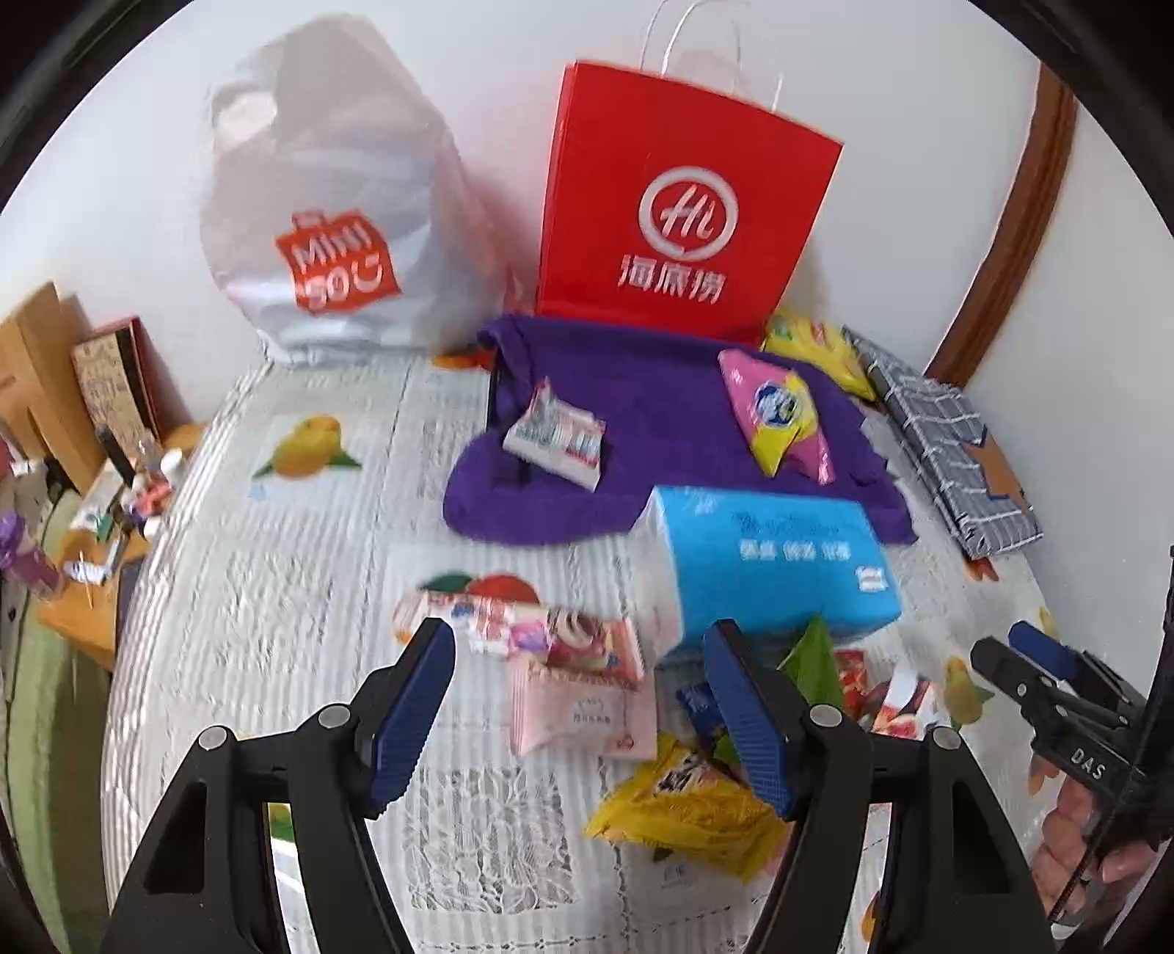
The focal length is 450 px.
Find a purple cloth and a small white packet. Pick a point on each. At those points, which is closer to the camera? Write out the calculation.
Purple cloth: pixel (661, 412), depth ≈ 36.5 cm
Small white packet: pixel (558, 437), depth ≈ 28.8 cm
Depths: 28.8 < 36.5
Closer to the camera: small white packet
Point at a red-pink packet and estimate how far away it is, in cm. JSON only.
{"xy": [566, 639], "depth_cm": 21.2}
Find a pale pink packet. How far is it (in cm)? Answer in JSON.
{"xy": [580, 716], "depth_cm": 19.4}
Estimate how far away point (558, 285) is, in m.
0.357
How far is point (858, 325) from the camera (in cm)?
52.2
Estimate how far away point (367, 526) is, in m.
0.257
